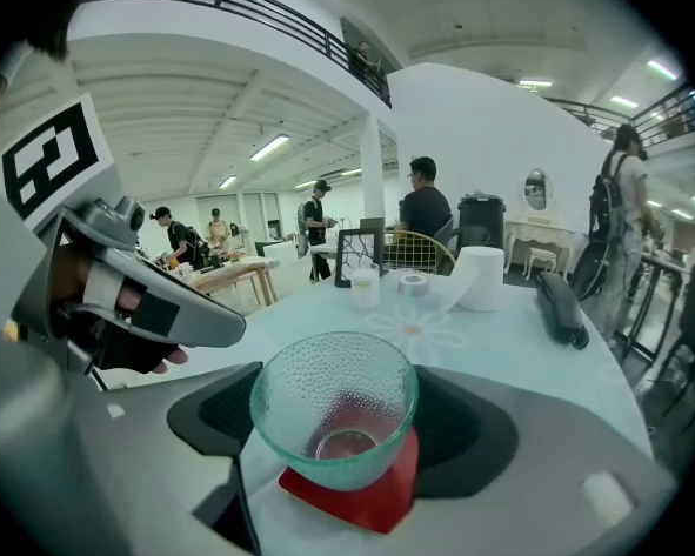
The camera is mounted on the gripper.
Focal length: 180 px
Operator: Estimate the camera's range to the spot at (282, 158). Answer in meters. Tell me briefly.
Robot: Looking through the camera, the spot at (282, 158) is about 3.729 m away.
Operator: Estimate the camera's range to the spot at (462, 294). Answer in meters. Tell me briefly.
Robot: Looking through the camera, the spot at (462, 294) is about 0.264 m away.
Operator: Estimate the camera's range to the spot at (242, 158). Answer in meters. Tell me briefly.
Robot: Looking through the camera, the spot at (242, 158) is about 3.223 m away.
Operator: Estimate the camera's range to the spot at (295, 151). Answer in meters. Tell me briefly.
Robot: Looking through the camera, the spot at (295, 151) is about 3.475 m away.
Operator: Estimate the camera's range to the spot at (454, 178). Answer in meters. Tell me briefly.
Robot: Looking through the camera, the spot at (454, 178) is about 2.253 m away.
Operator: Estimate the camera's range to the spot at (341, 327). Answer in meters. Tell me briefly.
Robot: Looking through the camera, the spot at (341, 327) is about 0.282 m away.
